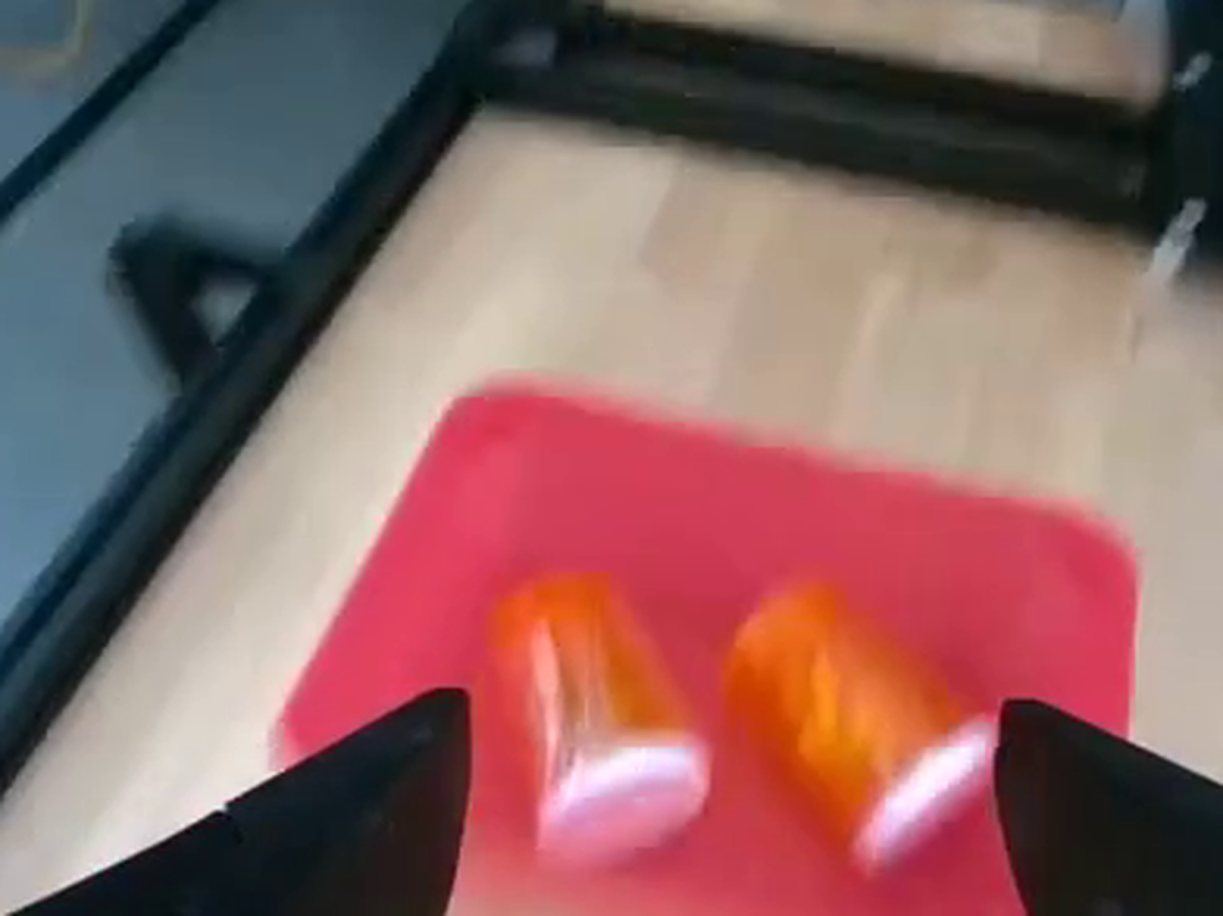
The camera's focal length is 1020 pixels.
<question>In three-dimensional space, how far apart are the orange medicine bottle at 839,701 and the white cap at 624,798 in inches? A rough figure will do. Leave out the unit.</question>
<answer>2</answer>
<question>More than 0.91 in wide: is that true of the orange medicine bottle at 839,701?</question>
<answer>yes</answer>
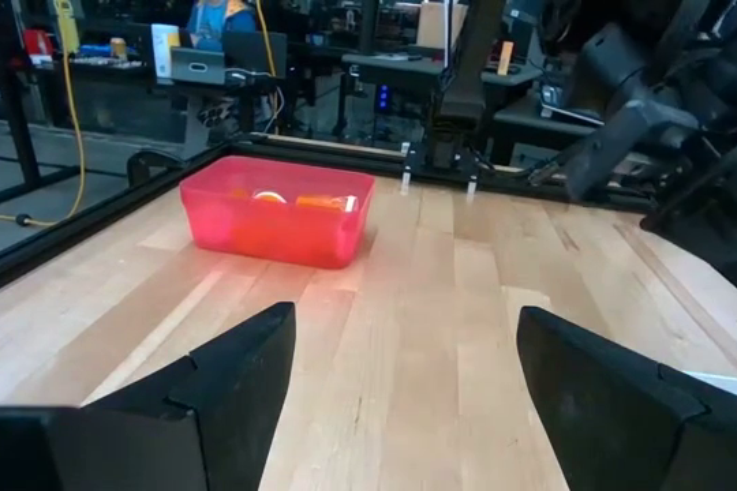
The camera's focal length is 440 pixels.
<question>More than 16 in wide: is that true of the red bin?</question>
<answer>no</answer>
